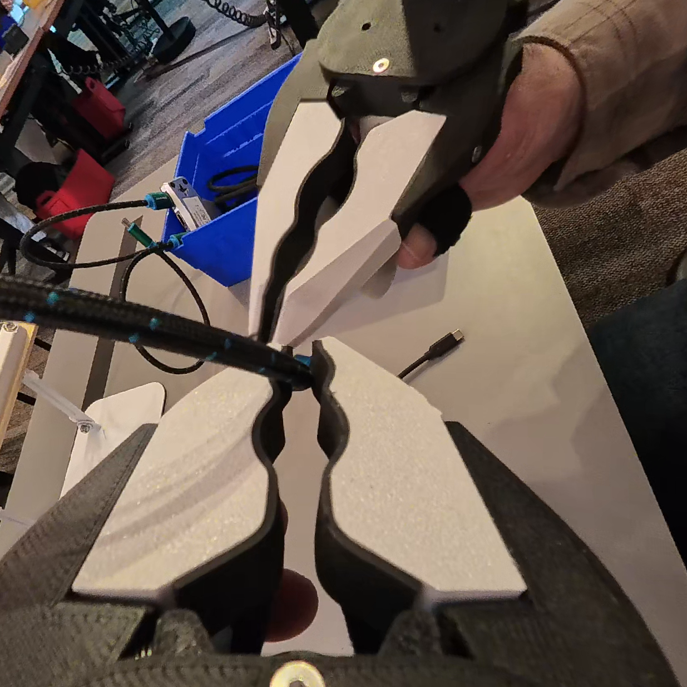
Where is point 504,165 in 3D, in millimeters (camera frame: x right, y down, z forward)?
(69, -75, 211)

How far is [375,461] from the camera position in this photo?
0.083 meters

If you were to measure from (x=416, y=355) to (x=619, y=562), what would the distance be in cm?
20.3

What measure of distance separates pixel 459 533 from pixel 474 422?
0.292 metres

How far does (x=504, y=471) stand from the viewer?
0.274 feet

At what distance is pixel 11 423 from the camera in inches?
82.52

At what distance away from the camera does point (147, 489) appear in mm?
73

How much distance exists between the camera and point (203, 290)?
0.605 metres

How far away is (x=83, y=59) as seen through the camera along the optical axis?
11.613ft

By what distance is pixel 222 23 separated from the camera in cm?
319.6

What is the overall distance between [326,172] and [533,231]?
0.924ft

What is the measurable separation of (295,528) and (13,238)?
2.697 metres

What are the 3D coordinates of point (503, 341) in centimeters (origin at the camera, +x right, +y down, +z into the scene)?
(12.5, 0.1, 37.1)

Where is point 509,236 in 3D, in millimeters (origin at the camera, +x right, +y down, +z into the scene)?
(142, -90, 417)

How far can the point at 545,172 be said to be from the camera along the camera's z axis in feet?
0.799

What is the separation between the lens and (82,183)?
103.32 inches
